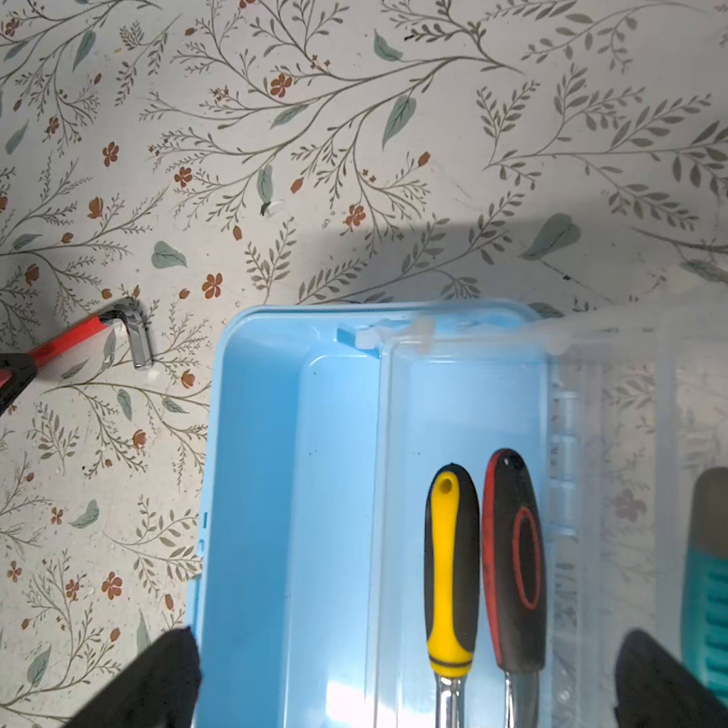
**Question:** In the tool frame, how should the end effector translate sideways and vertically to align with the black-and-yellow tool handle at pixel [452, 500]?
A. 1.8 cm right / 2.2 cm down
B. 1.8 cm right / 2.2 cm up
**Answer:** A

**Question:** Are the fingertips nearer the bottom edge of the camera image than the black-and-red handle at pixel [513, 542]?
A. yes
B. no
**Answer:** A

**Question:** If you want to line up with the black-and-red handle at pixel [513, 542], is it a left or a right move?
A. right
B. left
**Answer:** A

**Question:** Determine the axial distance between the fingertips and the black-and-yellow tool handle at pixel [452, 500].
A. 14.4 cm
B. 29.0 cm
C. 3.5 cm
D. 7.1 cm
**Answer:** D

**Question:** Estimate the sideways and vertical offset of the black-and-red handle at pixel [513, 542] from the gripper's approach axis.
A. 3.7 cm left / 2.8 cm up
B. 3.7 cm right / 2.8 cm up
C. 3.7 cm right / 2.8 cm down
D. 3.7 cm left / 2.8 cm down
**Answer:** C

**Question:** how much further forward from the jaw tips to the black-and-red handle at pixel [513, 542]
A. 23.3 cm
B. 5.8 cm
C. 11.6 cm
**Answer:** B

